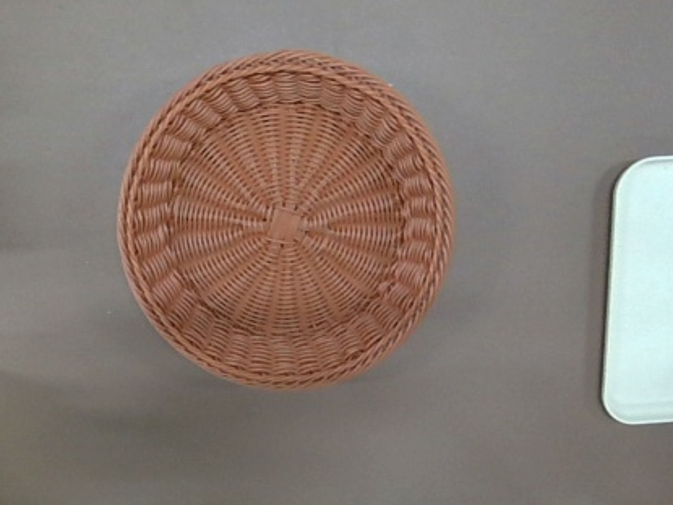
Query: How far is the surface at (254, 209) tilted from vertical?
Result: 88 degrees
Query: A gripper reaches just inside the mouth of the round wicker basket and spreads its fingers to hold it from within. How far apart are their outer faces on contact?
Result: 27cm
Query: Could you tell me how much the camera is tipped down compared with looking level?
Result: 81 degrees
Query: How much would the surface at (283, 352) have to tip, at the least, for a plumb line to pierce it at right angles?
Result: 49 degrees
